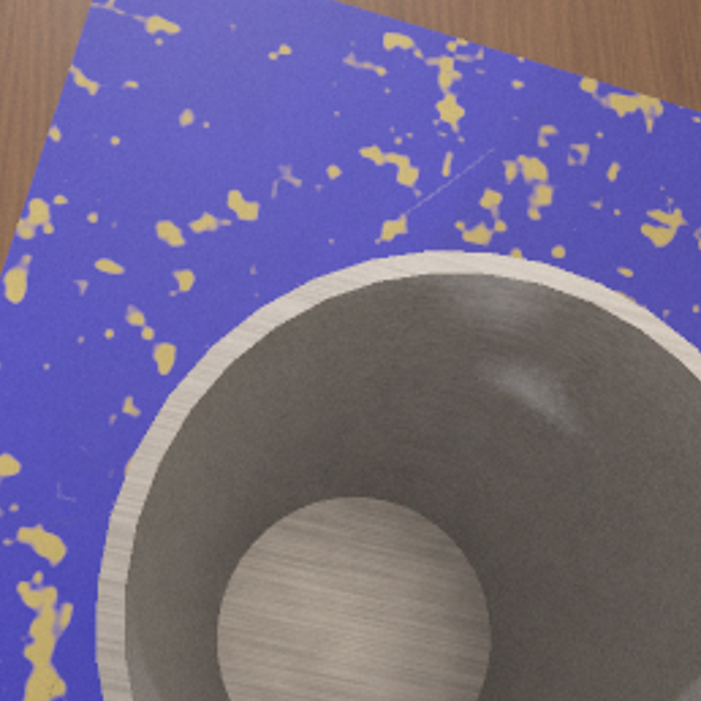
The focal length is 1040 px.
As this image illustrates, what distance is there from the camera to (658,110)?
0.27 metres

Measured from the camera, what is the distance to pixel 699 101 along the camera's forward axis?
10.74 inches

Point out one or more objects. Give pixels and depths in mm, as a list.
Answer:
- cup (452, 628): 217 mm

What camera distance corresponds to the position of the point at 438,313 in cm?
14.6

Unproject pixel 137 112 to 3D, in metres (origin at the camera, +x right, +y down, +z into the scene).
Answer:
(-0.049, -0.054, 0.245)

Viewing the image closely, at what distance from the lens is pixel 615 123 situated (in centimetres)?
26.6

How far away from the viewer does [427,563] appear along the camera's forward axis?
22.0cm

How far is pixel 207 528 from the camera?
16.7cm

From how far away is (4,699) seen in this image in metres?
0.20

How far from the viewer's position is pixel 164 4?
0.26 meters
